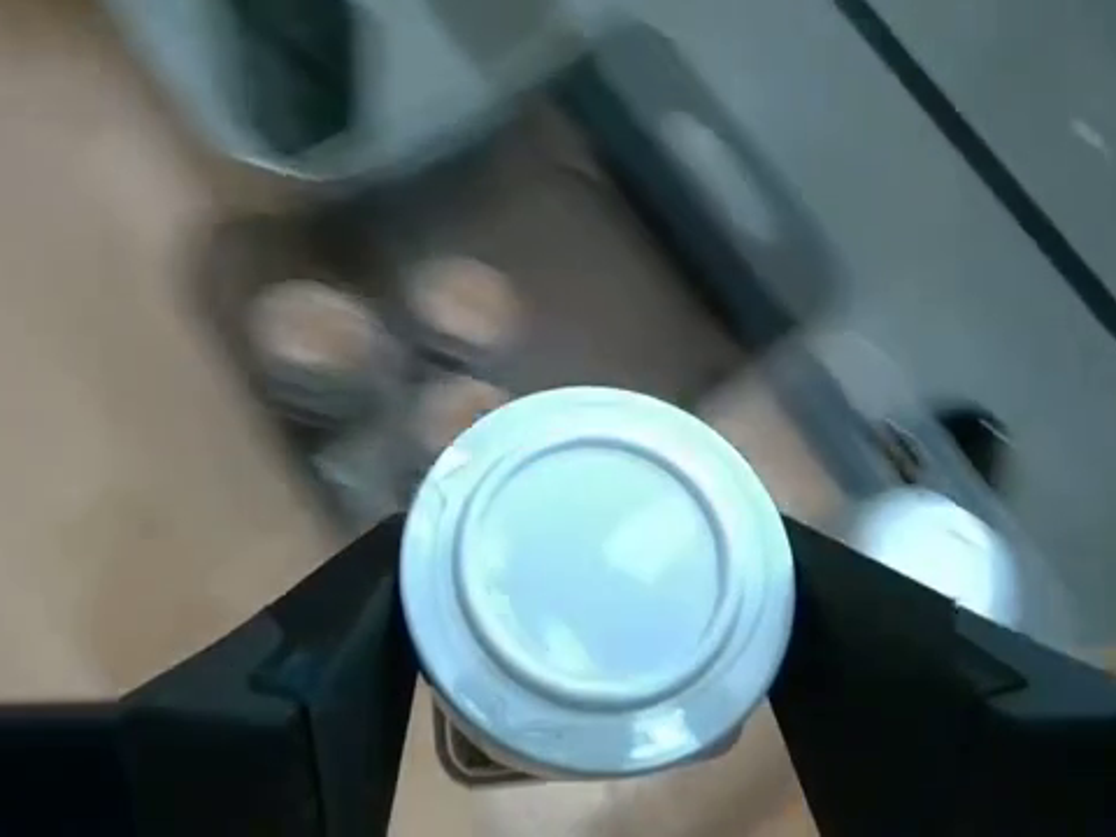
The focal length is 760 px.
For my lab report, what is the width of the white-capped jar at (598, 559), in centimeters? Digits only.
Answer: 4
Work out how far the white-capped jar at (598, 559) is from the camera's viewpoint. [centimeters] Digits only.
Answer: 9
